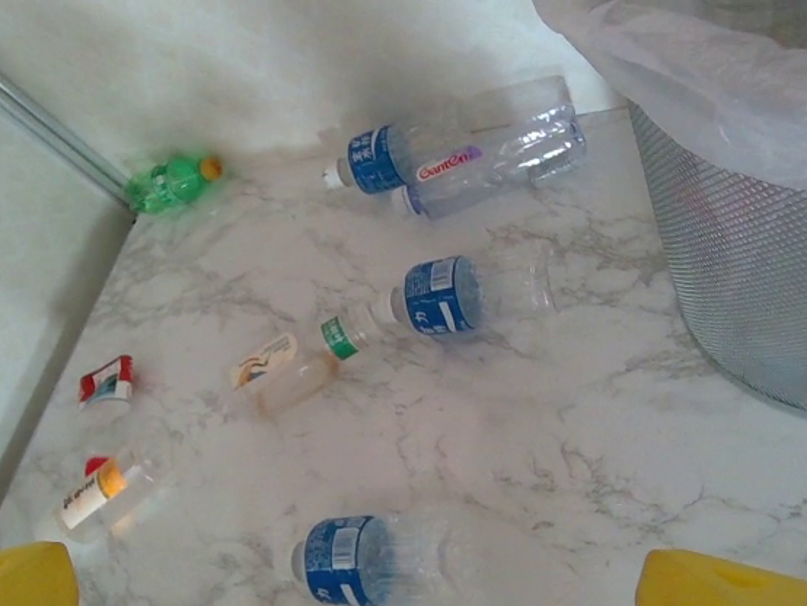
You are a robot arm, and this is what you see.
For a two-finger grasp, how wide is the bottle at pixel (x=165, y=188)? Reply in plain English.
The breadth of the bottle at pixel (x=165, y=188) is about 2.4in.
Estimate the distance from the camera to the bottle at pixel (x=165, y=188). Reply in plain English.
Relative to the camera, the bottle at pixel (x=165, y=188) sits at a depth of 31.5in.
